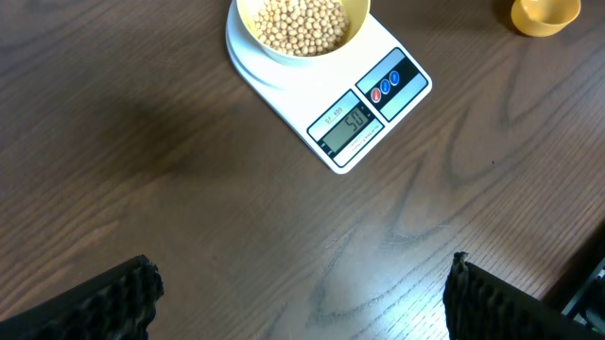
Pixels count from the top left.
The lateral offset of the display at pixel (355, 121) from the gripper fingertips is fifty-four millimetres to the right.
Considering the pale-yellow bowl at pixel (299, 60) and the scale at pixel (343, 100), the one nearest the gripper tips turns out to be the pale-yellow bowl.
The gripper's remaining advance to be level with the display at pixel (355, 121) is two hundred forty-seven millimetres.
